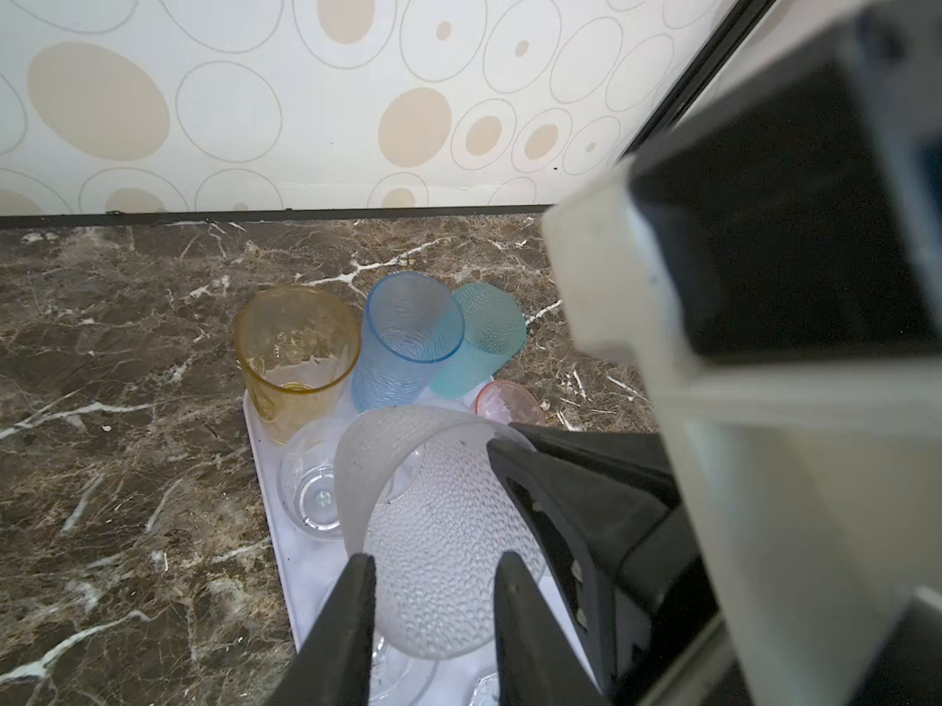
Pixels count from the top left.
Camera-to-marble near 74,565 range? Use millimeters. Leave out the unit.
289

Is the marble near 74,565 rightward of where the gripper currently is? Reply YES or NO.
NO

